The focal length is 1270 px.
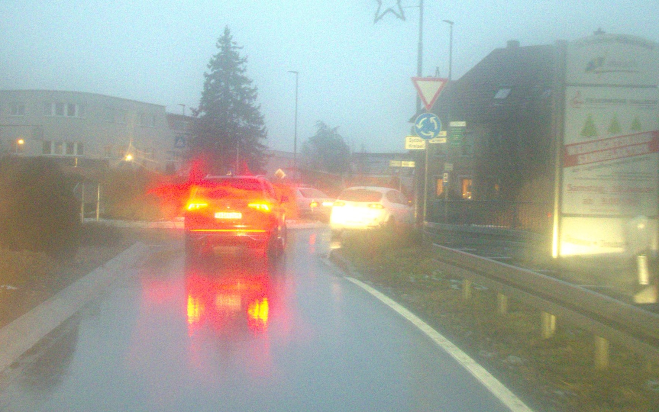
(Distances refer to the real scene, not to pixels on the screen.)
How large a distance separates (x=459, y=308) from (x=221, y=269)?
9347 millimetres

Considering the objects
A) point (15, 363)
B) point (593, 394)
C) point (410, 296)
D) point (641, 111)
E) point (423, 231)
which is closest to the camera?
point (593, 394)

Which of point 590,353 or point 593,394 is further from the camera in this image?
point 590,353

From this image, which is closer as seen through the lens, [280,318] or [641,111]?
[641,111]

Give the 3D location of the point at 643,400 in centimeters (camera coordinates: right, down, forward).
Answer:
(216, 133, 876)

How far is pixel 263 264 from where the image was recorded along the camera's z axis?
79.9 ft

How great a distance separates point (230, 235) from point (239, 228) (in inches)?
8.7

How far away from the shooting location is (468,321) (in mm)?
14075

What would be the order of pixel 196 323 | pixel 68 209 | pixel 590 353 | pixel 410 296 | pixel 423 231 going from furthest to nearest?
pixel 423 231 > pixel 196 323 > pixel 68 209 > pixel 410 296 > pixel 590 353

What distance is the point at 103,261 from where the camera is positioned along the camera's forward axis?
69.1 ft

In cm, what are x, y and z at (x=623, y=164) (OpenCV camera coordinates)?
(295, -41, 1277)

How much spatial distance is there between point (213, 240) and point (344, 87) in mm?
5254

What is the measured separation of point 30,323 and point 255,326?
39.9ft

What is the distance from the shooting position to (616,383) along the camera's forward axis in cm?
979

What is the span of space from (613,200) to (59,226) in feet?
31.8

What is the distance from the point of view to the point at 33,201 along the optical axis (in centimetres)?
1940

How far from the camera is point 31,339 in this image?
458 inches

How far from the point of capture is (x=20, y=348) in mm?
10958

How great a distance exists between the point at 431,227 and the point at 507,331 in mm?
14235

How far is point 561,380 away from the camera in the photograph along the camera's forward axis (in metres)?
9.94

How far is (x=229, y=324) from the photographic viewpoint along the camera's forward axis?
24463mm

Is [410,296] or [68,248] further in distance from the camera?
[68,248]

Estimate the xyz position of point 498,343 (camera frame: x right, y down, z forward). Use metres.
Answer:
(1.61, 1.30, 12.11)
